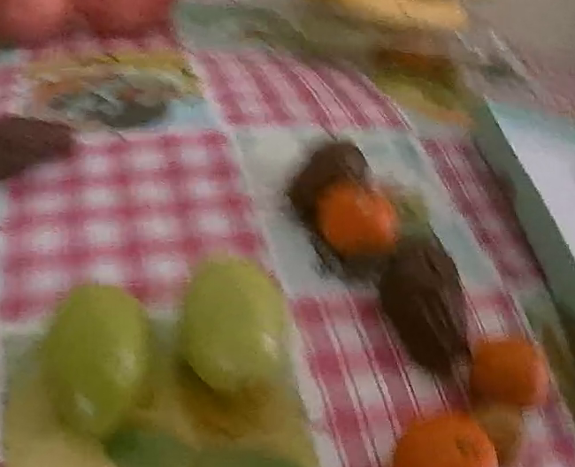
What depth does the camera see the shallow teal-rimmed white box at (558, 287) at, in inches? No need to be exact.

Its depth is about 11in.

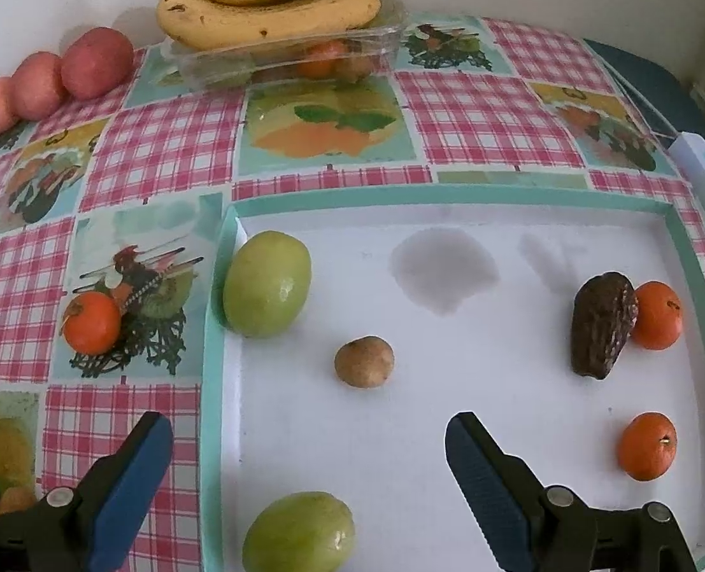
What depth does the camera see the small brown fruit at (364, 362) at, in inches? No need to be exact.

Its depth is about 7in.

